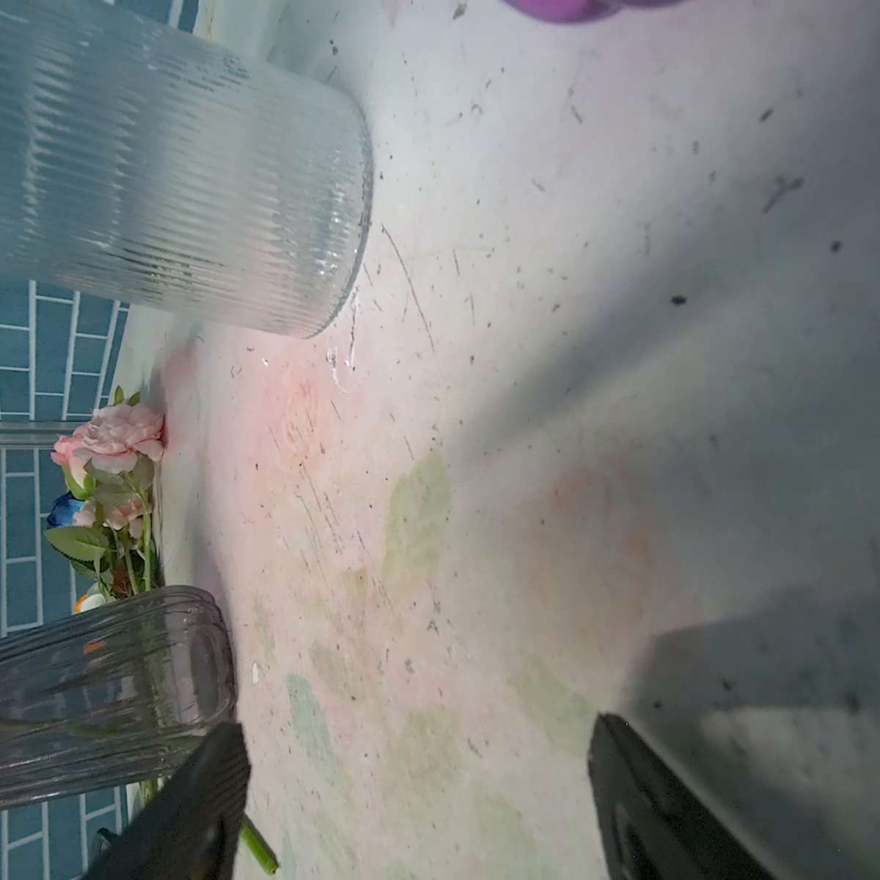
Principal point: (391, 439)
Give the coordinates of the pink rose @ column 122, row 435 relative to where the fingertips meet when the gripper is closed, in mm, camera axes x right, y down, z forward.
(-239, -65, 324)
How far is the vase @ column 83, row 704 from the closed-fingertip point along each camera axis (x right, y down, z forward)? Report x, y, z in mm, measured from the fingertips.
(-176, 78, 176)
